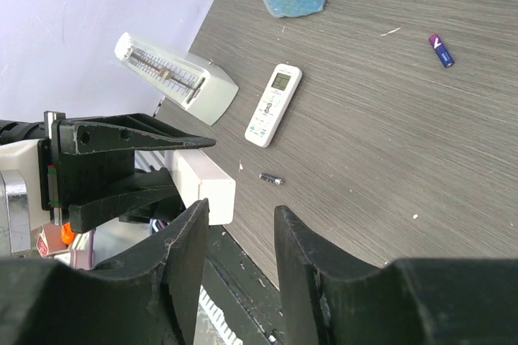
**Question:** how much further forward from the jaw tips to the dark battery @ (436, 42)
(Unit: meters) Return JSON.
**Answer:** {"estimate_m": 0.261}

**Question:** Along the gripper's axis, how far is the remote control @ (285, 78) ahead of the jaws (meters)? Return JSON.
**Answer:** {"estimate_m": 0.333}

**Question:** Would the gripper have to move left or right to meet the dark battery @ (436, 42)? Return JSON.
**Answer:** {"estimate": "right"}

